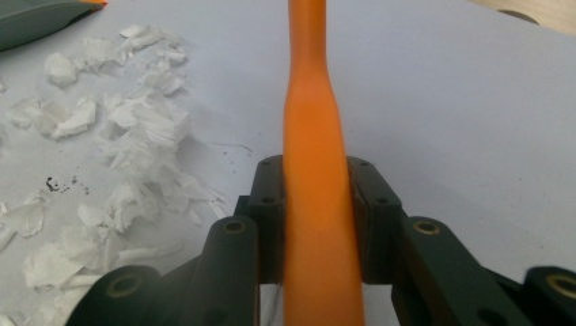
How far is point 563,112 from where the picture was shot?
0.622 feet

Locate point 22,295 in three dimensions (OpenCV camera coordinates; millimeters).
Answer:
(-132, 66, 147)

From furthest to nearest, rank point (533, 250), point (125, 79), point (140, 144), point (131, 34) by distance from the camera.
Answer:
point (131, 34)
point (125, 79)
point (140, 144)
point (533, 250)

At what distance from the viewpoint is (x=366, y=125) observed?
0.189m

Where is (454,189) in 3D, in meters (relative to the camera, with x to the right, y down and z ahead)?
(0.095, 0.015, 0.167)

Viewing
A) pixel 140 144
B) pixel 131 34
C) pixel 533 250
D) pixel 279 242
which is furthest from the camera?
pixel 131 34

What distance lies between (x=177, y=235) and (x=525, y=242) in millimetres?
182

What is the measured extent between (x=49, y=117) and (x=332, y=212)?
216 millimetres

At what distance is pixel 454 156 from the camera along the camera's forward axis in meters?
0.177

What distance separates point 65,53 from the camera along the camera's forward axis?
0.230 meters

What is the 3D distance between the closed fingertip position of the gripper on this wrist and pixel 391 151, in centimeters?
8.8

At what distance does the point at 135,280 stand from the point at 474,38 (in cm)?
26.7

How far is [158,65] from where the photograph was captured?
22.0 centimetres

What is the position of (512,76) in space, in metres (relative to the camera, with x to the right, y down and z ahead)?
(0.158, -0.060, 0.205)

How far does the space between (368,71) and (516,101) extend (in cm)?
9.9

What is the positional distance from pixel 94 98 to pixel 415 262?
0.229 m

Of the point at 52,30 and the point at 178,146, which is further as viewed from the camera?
the point at 52,30

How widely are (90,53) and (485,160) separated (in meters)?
0.285

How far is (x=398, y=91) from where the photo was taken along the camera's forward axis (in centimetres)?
20.2

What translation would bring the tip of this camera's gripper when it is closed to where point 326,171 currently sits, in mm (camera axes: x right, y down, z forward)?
(2, -4, -33)

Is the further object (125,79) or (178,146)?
(125,79)

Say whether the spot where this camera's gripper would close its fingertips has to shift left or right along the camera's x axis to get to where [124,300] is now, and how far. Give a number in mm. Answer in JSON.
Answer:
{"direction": "left", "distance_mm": 38}

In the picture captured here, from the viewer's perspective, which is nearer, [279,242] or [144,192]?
[279,242]

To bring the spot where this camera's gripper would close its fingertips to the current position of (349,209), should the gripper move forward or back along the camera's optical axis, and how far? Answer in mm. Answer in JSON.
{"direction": "back", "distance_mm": 30}

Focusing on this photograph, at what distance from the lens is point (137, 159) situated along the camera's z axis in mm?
181

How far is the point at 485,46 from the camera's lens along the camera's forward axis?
0.219 meters

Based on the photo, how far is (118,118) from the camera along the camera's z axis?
197 millimetres
